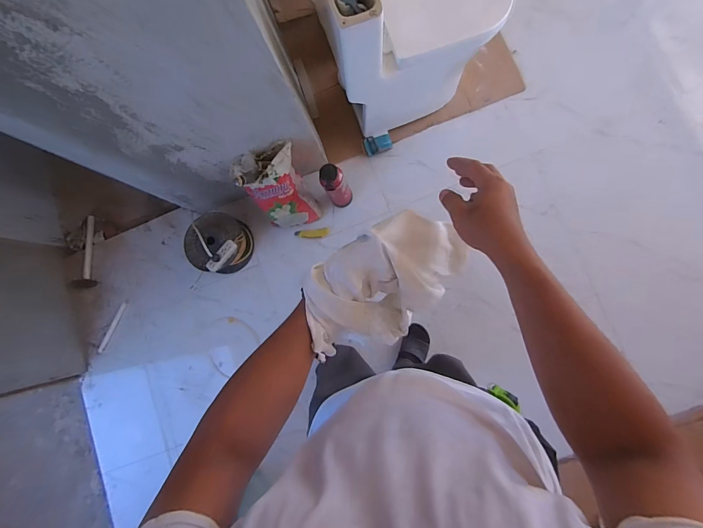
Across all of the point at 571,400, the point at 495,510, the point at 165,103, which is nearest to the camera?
the point at 495,510

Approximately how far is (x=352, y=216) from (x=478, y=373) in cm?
83.6

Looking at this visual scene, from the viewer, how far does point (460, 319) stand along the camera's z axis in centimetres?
145.0

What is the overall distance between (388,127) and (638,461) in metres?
1.459

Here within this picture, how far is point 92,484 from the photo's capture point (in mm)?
1974

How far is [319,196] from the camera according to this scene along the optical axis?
1511mm

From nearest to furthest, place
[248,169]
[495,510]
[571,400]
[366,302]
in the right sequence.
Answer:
[495,510] → [571,400] → [366,302] → [248,169]

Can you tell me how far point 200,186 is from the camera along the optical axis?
1.375m

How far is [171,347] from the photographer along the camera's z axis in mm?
1777

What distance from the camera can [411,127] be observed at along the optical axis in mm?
1590

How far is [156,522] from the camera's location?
310 millimetres

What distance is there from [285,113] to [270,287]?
2.533 ft

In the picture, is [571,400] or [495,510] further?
[571,400]

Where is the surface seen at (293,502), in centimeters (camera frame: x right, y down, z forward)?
(-4.6, 18.8, 27.9)

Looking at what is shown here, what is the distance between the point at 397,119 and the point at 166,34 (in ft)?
3.274

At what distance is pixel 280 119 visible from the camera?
117.9 cm

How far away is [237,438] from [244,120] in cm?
97.5

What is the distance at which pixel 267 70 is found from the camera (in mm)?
926

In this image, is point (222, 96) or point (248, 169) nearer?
point (222, 96)

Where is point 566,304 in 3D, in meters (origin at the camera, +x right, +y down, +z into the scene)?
(0.232, 0.044, 0.380)

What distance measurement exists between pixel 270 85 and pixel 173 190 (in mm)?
585

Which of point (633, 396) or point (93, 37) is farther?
point (93, 37)

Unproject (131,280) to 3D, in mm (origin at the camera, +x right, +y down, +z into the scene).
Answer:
(-1099, 82, 1762)
